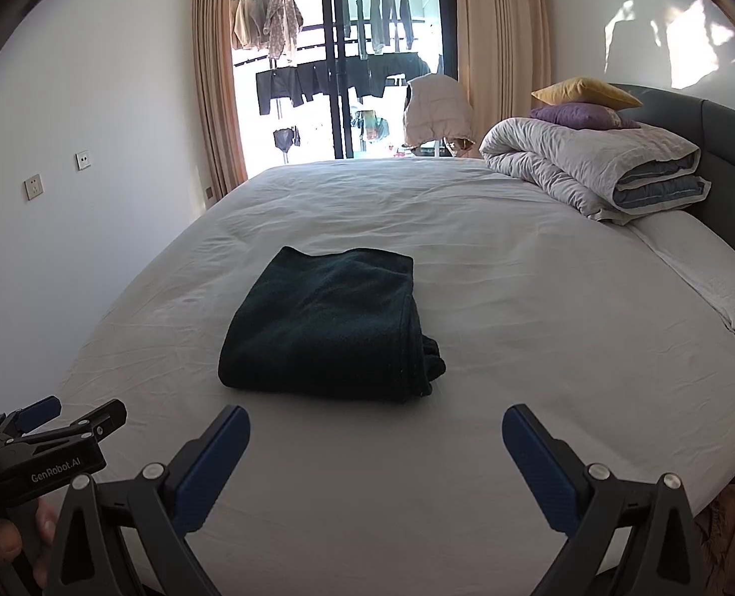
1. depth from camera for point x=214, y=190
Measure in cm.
Roughly 232.7 cm.
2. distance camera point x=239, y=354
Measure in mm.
Its depth is about 301 mm.
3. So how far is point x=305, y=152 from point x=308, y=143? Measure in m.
Around 0.108 m.
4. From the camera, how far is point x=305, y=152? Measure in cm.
Around 316.5 cm.
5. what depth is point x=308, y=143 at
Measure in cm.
Point x=308, y=143 sits about 311.4 cm away.
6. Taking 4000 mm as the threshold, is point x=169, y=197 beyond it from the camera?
No
